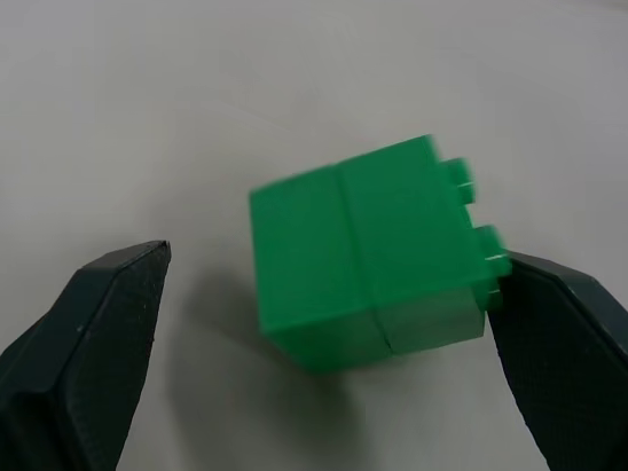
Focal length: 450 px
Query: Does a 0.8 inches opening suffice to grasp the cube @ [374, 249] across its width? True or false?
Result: False.
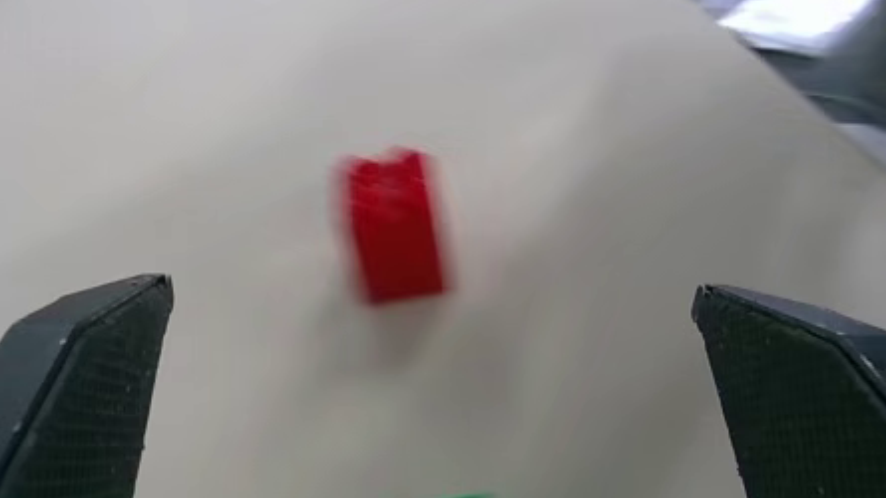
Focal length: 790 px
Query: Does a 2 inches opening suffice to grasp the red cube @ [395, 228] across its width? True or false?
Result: True.
